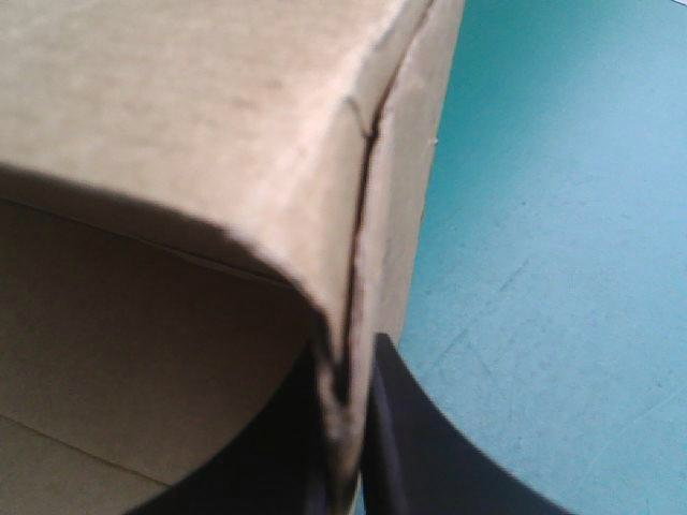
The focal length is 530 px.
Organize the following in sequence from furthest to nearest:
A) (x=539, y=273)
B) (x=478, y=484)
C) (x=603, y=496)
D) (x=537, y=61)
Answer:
(x=537, y=61), (x=539, y=273), (x=603, y=496), (x=478, y=484)

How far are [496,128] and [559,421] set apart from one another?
0.176 m

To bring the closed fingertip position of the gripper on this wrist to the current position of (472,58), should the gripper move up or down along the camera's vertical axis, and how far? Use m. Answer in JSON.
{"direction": "up", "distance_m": 0.152}

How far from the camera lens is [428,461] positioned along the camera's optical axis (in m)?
0.072

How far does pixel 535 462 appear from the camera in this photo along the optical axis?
223mm

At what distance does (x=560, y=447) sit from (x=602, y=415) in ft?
0.083

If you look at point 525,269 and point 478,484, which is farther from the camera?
point 525,269

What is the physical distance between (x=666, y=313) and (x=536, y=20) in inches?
9.25

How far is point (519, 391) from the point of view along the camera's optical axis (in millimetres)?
240

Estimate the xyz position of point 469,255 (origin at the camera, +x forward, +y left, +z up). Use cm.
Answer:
(27.8, -6.7, -1.2)

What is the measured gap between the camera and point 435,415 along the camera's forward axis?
0.281 ft

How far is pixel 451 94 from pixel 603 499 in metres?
0.238

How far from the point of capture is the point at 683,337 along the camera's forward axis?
255mm

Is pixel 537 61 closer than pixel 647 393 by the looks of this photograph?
No

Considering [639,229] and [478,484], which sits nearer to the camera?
[478,484]

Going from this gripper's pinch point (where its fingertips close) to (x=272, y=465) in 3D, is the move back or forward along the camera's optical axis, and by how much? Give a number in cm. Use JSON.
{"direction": "back", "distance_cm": 5.2}

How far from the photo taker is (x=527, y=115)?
1.103 ft

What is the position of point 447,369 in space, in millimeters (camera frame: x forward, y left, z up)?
(244, -48, -63)

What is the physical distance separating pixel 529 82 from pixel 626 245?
0.130m

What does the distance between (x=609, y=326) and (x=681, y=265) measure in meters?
0.058

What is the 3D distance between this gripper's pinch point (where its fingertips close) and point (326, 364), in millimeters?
25

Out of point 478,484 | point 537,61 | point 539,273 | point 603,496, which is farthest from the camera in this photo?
point 537,61

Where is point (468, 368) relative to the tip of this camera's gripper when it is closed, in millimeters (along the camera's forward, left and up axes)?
(123, -57, -30)

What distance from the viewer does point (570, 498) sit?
0.216 m

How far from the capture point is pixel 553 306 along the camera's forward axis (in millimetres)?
263

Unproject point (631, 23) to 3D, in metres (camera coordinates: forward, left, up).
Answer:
(0.392, -0.212, 0.154)

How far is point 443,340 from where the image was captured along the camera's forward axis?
25.2 centimetres
